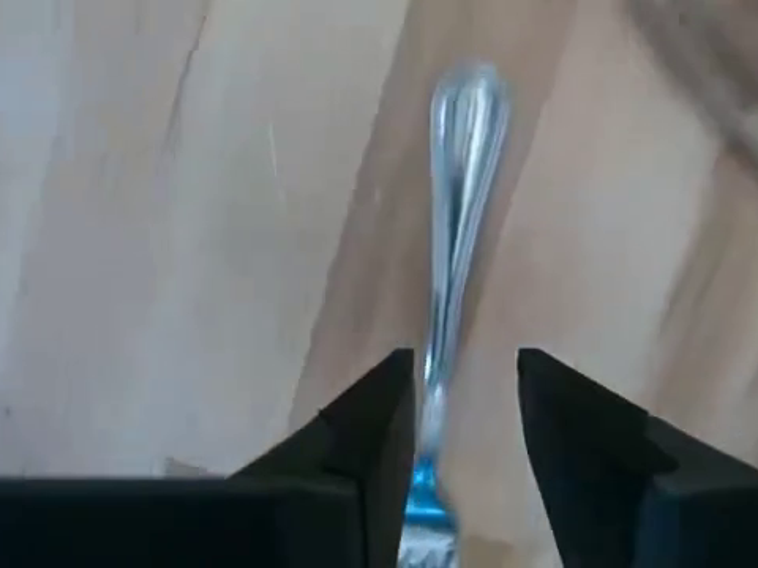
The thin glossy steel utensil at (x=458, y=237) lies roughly 0.05 meters from the fingertips.
